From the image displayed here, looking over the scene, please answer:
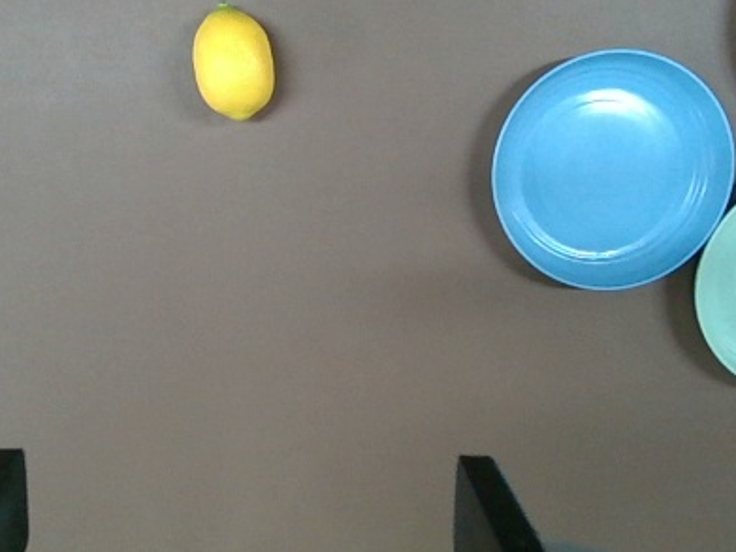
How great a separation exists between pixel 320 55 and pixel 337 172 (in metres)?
0.098

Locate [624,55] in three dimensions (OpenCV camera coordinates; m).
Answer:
(0.203, -0.177, 0.593)

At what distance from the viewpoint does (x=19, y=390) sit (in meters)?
0.641

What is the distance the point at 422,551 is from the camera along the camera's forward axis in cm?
70.8

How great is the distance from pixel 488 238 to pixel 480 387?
0.442 ft

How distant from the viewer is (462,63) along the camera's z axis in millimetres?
603

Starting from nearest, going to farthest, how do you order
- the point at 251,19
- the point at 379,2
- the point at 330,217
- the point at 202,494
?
the point at 251,19, the point at 379,2, the point at 330,217, the point at 202,494

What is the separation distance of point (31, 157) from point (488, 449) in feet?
1.575

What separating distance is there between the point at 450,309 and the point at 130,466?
0.324 meters

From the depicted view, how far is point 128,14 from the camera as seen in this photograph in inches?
22.41

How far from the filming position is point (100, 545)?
26.91 inches

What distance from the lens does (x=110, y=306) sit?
628 millimetres

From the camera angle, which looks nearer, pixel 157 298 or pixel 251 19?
pixel 251 19

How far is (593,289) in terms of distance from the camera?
63.5 cm

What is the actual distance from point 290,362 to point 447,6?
33.2 cm

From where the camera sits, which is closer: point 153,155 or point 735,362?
point 153,155

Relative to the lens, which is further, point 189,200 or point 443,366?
point 443,366

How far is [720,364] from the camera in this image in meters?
0.685

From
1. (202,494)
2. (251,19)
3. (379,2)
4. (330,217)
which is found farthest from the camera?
(202,494)

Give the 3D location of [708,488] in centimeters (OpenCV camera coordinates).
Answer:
(30.6, 19.1, 71.3)

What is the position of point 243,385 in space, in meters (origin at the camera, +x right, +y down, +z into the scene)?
(-0.112, 0.097, 0.656)

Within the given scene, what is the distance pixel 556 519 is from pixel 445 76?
41.5cm

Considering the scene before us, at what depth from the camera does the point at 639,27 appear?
60.8 cm
